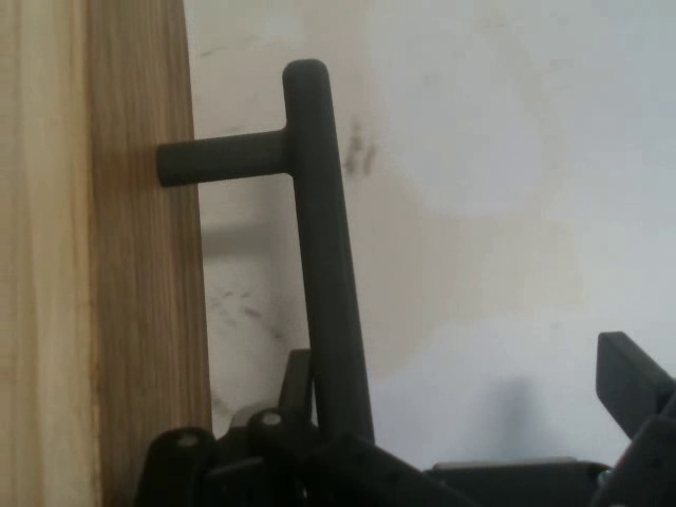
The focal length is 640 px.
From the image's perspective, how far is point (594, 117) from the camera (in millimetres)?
266

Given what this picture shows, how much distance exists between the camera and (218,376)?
0.807ft

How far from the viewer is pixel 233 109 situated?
0.273 meters

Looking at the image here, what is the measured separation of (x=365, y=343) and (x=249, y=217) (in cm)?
7.0

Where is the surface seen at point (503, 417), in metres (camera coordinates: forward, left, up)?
(0.238, -0.061, -0.061)

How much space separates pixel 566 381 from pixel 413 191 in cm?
9.4

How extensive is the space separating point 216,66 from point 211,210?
0.066 m

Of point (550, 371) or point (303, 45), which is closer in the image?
point (550, 371)

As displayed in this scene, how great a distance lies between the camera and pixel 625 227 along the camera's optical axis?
0.254 m

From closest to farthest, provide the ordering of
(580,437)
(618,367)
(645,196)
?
(618,367) → (580,437) → (645,196)

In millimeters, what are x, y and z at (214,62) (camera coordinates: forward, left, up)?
(279, 54, 83)

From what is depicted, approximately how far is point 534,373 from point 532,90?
0.118m

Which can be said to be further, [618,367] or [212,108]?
[212,108]

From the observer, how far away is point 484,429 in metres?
0.237

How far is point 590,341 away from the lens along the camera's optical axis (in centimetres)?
24.4

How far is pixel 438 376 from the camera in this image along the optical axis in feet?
0.795

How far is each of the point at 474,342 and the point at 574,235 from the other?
0.059m

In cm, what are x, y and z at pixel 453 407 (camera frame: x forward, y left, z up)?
(23.9, -4.3, -5.8)

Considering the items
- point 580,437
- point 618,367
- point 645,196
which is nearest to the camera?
point 618,367

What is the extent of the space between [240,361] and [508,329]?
0.341 ft

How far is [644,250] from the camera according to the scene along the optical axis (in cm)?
25.2

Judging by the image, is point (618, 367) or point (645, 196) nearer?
point (618, 367)

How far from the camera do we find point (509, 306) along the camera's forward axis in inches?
9.76
